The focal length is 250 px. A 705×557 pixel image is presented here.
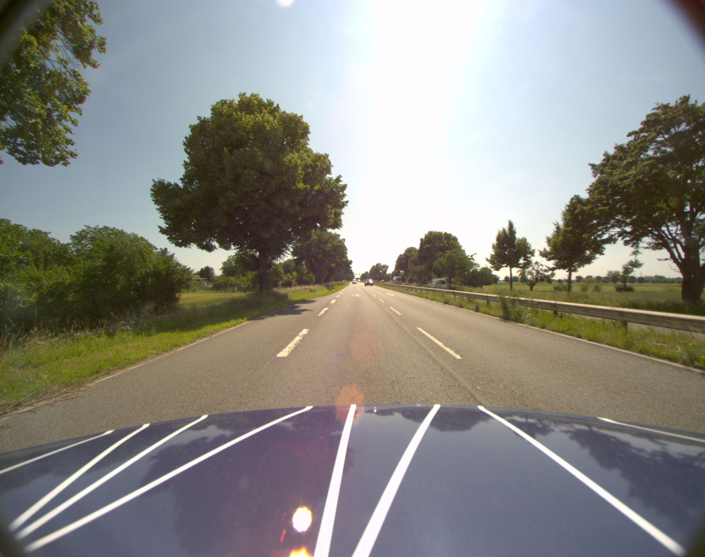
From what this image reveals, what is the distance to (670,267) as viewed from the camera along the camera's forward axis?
15.7m

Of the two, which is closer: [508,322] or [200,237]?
[508,322]

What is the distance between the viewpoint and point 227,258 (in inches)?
2912

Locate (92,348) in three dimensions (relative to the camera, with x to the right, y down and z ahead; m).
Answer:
(-6.49, 1.66, 6.14)

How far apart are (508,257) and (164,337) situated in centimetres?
3716

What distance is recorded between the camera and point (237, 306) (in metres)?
13.8

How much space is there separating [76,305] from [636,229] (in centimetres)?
3568

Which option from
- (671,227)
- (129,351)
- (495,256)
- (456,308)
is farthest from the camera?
(495,256)

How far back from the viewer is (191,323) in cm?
966

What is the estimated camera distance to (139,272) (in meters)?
16.9

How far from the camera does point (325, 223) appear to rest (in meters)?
19.1

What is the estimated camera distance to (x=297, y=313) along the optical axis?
12973mm

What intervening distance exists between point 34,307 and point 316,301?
1410 cm

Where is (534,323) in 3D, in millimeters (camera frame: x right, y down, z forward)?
(5654, 1323, 7742)

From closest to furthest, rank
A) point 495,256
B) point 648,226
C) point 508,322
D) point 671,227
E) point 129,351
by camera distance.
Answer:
point 129,351 < point 508,322 < point 671,227 < point 648,226 < point 495,256

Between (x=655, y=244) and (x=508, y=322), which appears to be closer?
(x=508, y=322)

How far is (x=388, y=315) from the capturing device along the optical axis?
11131mm

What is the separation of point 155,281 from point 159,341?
43.8 feet

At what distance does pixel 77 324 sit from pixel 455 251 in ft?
191

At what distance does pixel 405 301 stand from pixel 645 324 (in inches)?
486

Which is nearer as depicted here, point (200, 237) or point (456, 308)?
point (456, 308)

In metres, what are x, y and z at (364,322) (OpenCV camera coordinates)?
(0.40, 1.59, 9.59)

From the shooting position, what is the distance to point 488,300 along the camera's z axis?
11.7 metres
